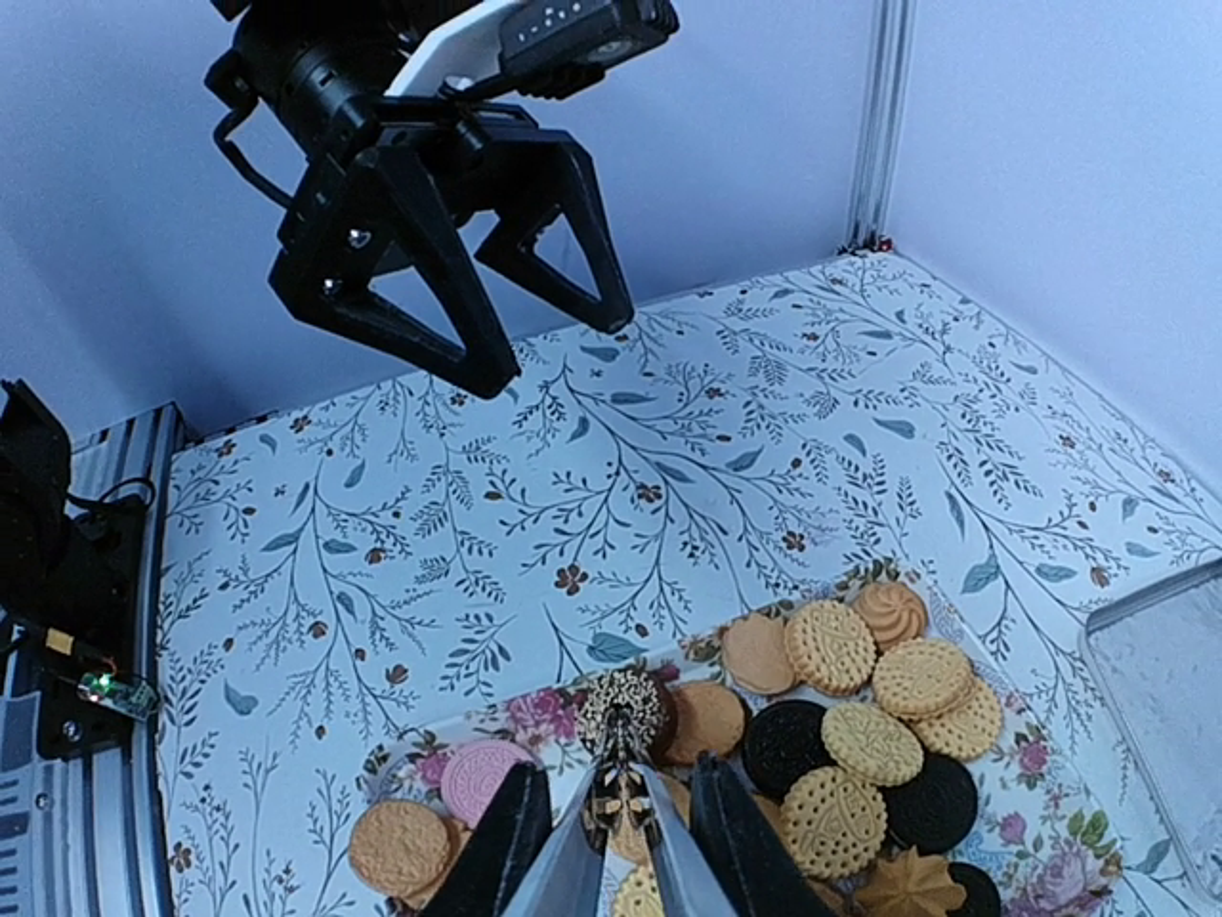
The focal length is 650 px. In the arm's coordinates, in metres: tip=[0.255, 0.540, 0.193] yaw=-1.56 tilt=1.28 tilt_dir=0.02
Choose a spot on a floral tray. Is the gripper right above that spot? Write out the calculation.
Floral tray: pixel (1041, 839)
Spot straight below the gripper: below the picture
Offset right in the picture ≈ 0.185 m
Offset up in the picture ≈ 0.006 m
Picture right, in the arm's axes = (cos(yaw), sin(yaw)) = (cos(-1.56), sin(-1.56)) = (0.011, -1.000)
Picture up, in the arm's axes = (-sin(yaw), cos(yaw)) = (1.000, 0.011)
Move = offset right × picture right + offset up × picture up = 0.185 × (0.011, -1.000) + 0.006 × (1.000, 0.011) = (0.008, -0.185) m
New position = tip + move = (0.255, 0.540) + (0.008, -0.185) = (0.263, 0.355) m
Length of the move = √(0.008² + (-0.185)²) = 0.185 m
Lined up (within 0.02 m)? 0.185 ≥ 0.02, so no
